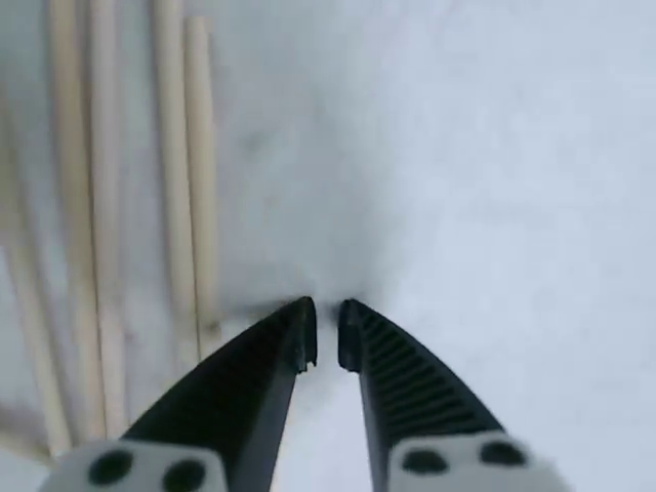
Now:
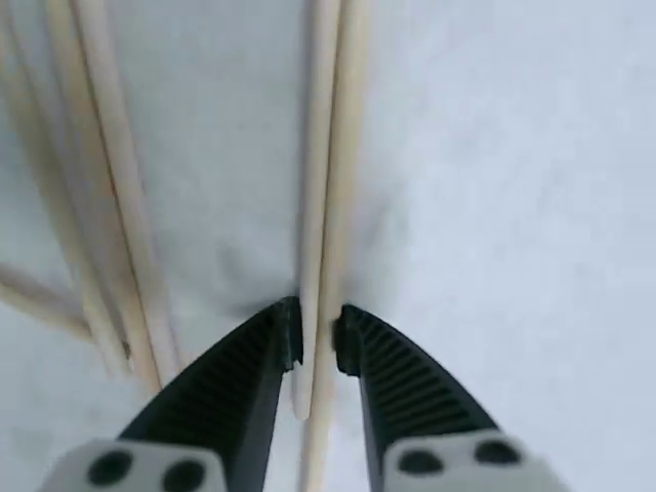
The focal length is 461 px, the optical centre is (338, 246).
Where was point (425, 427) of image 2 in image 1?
on the gripper
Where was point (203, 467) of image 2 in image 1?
on the gripper
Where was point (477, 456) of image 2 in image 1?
on the gripper
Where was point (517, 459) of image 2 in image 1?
on the gripper
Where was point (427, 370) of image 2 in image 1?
on the gripper
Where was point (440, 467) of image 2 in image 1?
on the gripper
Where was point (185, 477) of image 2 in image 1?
on the gripper
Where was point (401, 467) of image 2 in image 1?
on the gripper
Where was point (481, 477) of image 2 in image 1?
on the gripper
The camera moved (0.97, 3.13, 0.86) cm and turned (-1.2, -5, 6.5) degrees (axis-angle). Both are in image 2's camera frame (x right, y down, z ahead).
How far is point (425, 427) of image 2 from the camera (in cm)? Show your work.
In image 1: it moves with the camera, so can't triangulate
Depth ≈ 8.7 cm
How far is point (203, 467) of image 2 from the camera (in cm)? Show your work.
In image 1: it moves with the camera, so can't triangulate
Depth ≈ 7.3 cm
